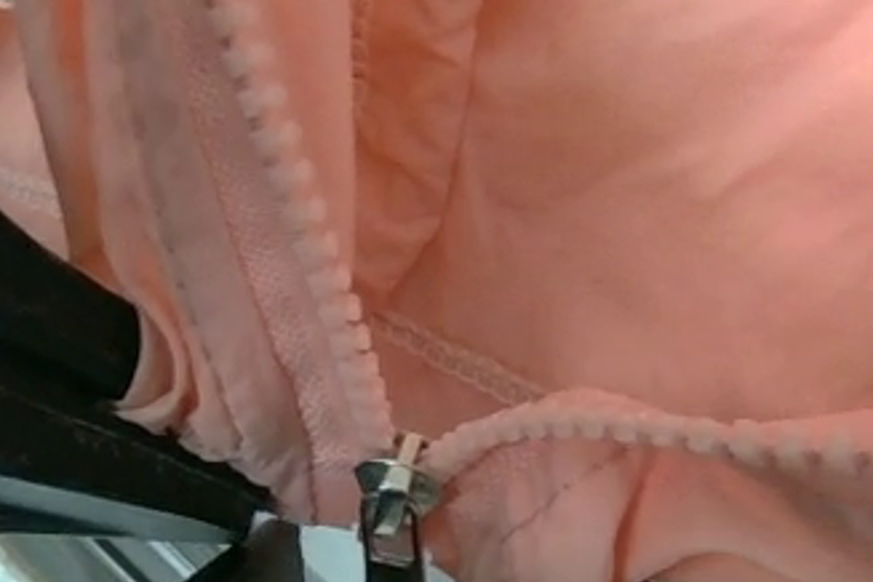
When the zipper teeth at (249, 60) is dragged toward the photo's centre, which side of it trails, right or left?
left
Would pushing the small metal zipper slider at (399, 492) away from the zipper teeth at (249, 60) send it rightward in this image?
yes
